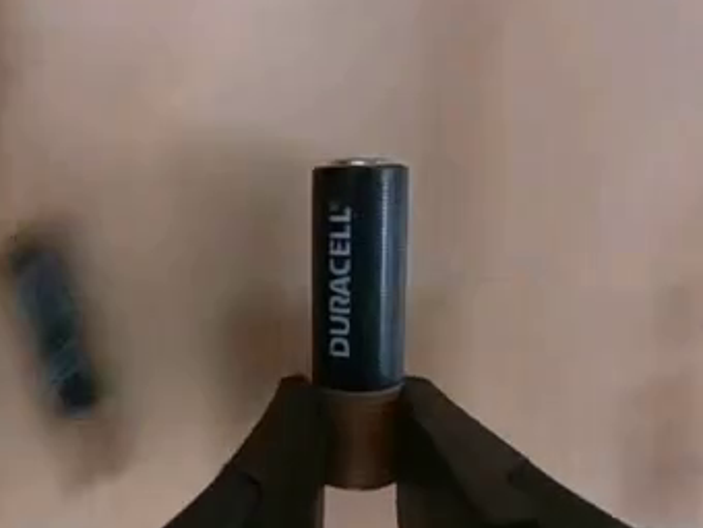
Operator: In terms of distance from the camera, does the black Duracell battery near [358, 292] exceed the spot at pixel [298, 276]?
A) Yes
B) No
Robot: B) No
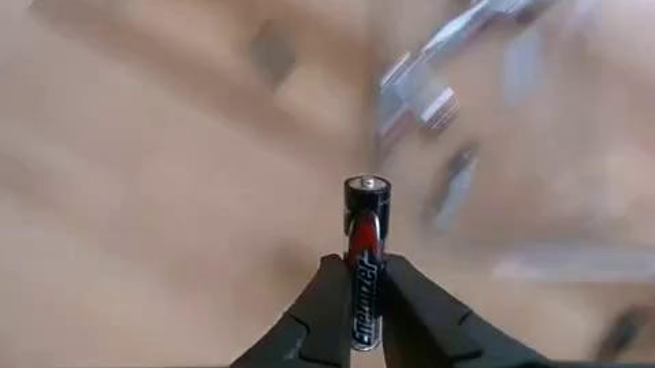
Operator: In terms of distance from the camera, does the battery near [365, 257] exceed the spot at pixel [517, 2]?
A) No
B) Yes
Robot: A) No
